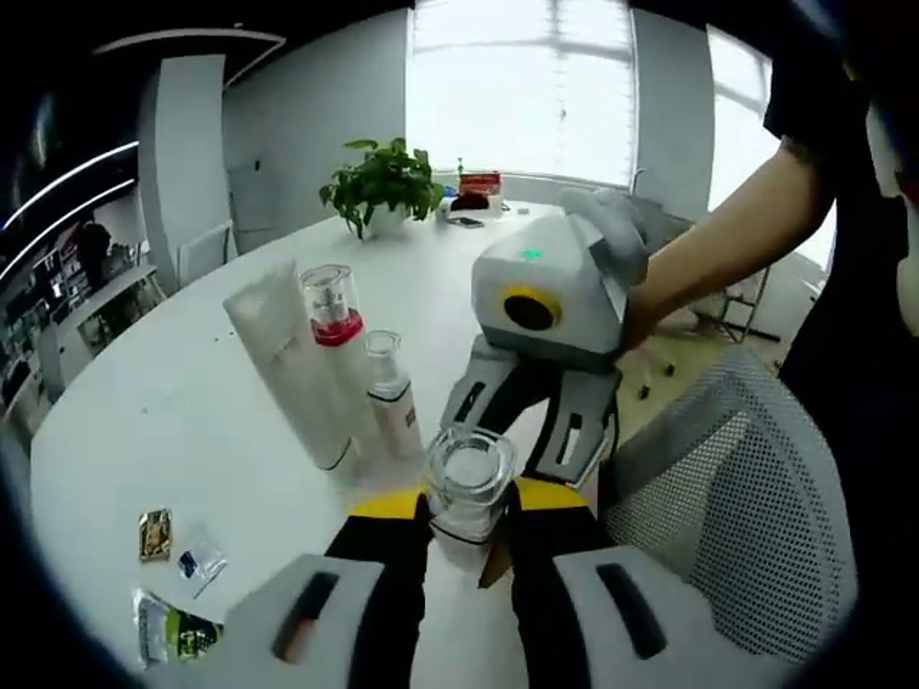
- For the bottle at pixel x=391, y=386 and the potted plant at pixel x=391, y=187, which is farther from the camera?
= potted plant
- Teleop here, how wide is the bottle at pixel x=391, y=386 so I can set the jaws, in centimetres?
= 3.1
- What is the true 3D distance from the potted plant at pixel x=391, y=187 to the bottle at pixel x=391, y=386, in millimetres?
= 754
